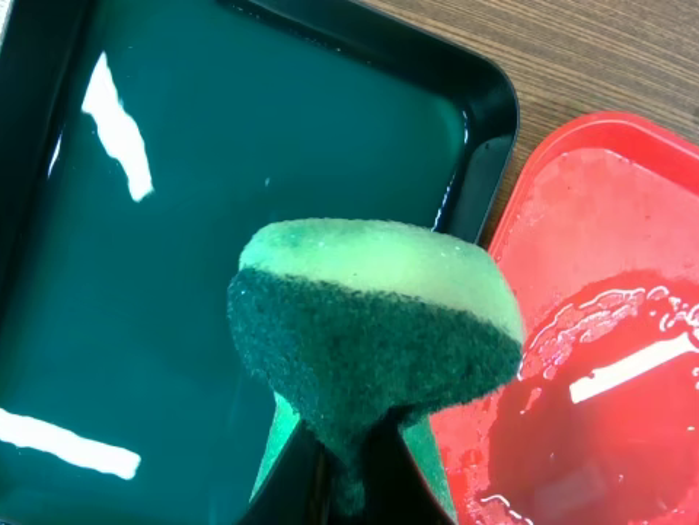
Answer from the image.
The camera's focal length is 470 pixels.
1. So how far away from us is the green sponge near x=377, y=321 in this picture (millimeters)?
72 mm.
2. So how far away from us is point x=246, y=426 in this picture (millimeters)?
227 mm.
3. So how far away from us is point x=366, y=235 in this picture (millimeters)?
80 mm.
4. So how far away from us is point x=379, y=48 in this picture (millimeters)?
203 mm.
